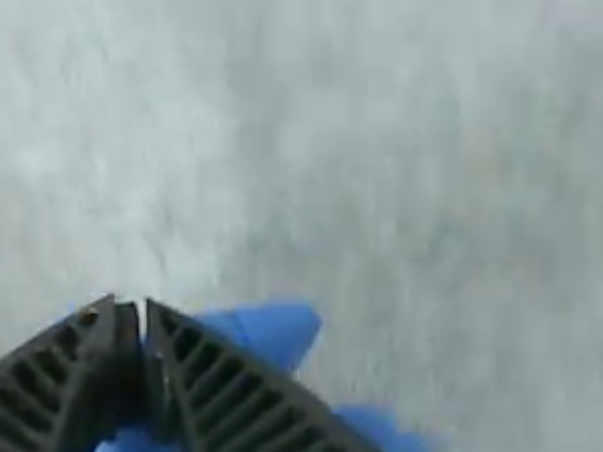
For my depth test, please say which of the spot at pixel column 189, row 362 and the spot at pixel column 376, row 213 is the farther object.
the spot at pixel column 376, row 213

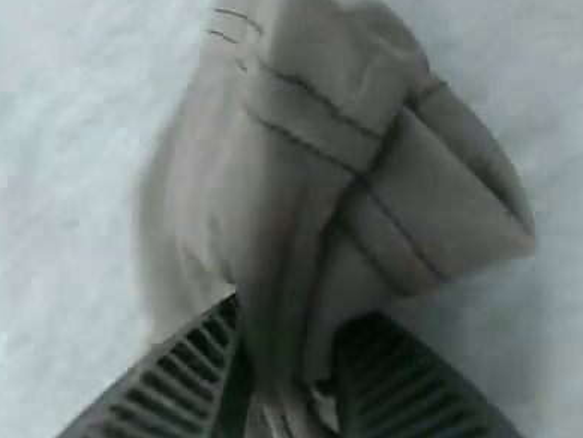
For my depth test, please say which of the spot at pixel column 384, row 383 and the spot at pixel column 495, row 84 is the farther object.
the spot at pixel column 495, row 84

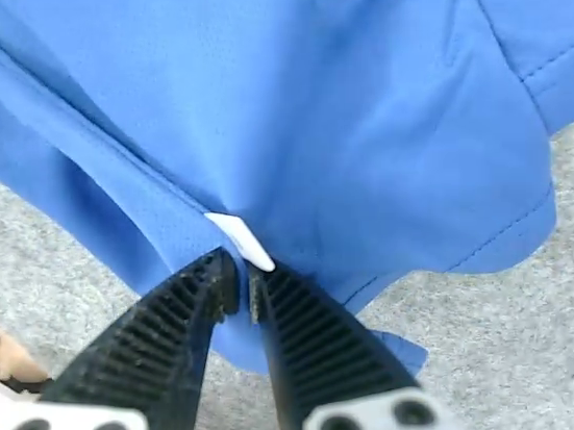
For my depth test, please say which of the small white tag near column 241, row 239 and the spot at pixel column 24, row 358 is the farther object.
the spot at pixel column 24, row 358

